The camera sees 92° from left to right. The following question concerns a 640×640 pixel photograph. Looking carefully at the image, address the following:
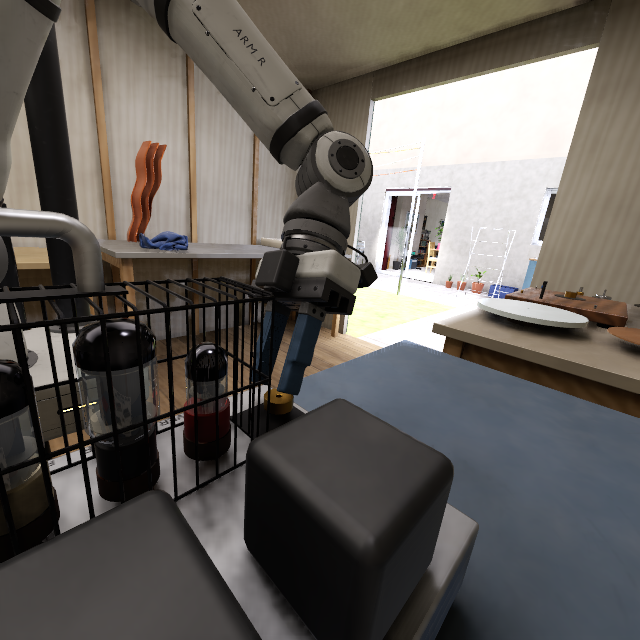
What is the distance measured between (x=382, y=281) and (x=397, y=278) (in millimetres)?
918

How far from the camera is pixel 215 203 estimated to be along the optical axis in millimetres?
2571

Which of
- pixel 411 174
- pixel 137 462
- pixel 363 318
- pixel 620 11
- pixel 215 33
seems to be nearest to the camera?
pixel 137 462

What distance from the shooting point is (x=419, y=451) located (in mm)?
152

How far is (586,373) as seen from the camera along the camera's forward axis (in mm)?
634

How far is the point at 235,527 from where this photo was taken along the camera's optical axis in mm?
179

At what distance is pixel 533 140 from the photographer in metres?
5.668

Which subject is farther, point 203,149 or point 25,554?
point 203,149

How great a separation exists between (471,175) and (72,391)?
7.739 metres

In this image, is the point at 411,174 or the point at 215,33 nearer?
the point at 215,33

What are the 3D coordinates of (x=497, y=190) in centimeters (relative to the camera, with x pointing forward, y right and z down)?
(615.9, 355.2, -259.1)

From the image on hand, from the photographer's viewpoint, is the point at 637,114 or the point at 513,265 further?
the point at 513,265

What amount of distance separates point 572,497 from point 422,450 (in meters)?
0.282

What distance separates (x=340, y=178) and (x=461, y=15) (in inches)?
91.78

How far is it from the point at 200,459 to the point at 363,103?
10.047 feet

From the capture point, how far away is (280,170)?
293.6cm

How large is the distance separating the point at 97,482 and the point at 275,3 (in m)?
2.566

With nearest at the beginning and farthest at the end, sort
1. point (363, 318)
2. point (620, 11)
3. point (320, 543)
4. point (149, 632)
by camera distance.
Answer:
point (149, 632) < point (320, 543) < point (620, 11) < point (363, 318)

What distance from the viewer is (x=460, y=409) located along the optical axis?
17.91 inches

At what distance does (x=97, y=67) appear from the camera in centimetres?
182.4

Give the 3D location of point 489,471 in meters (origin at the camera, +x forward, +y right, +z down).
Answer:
(0.336, 0.185, 0.165)

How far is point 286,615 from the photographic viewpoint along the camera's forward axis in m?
0.141

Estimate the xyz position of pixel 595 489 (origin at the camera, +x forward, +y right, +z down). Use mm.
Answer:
(324, 290, 179)
